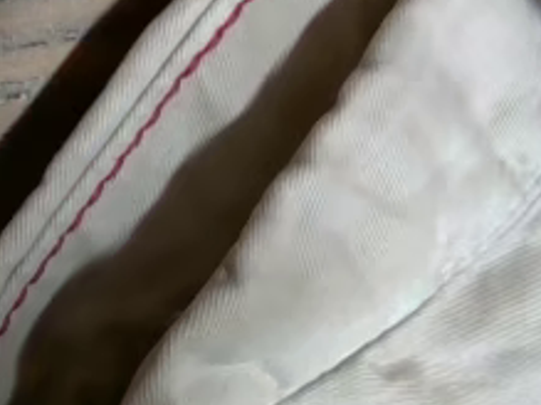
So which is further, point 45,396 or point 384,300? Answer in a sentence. Comparing how far point 45,396 and point 384,300 are from the camera, the farther is point 384,300.
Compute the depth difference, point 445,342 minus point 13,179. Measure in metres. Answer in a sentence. Compared with point 13,179, point 445,342 is farther from the lens by 0.036 m.
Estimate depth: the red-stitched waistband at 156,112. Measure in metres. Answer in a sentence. From the lens, the red-stitched waistband at 156,112 is about 0.101 m away.
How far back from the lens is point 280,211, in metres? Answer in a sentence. In this image, the depth of point 280,211 is roughly 0.111 m.
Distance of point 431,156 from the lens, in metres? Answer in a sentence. In camera coordinates, point 431,156 has a depth of 0.121 m.
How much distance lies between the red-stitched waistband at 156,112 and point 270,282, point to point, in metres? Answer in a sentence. The Euclidean distance from the red-stitched waistband at 156,112 to point 270,282 measures 0.029 m.
